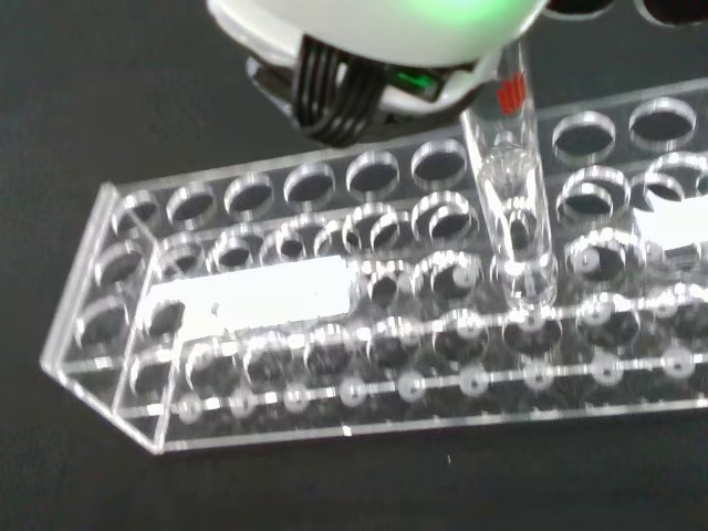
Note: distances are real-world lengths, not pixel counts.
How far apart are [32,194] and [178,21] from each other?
0.543 feet

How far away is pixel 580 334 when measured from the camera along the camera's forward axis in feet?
0.794

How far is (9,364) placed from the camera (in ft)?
1.106

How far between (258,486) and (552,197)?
155 millimetres

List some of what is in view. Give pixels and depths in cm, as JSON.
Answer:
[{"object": "tube", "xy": [511, 194], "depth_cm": 17.2}]

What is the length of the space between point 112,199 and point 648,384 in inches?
8.47

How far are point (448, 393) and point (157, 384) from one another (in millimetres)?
120

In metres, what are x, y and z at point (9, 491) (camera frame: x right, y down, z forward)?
(-0.150, 0.097, 0.293)

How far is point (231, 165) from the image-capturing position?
0.381m

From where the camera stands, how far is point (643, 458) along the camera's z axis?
23.1 centimetres

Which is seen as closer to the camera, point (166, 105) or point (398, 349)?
point (398, 349)

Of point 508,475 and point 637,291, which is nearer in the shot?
point 637,291

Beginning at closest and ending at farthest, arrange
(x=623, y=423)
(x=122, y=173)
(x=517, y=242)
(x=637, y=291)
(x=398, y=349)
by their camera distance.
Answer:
(x=517, y=242), (x=637, y=291), (x=623, y=423), (x=398, y=349), (x=122, y=173)

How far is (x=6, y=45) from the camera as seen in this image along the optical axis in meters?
0.538

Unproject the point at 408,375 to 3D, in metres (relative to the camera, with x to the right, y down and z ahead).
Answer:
(0.020, 0.042, 0.263)

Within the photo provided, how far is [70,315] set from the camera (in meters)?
0.242

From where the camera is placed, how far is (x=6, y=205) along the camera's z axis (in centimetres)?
41.5

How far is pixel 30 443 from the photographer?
0.306 m
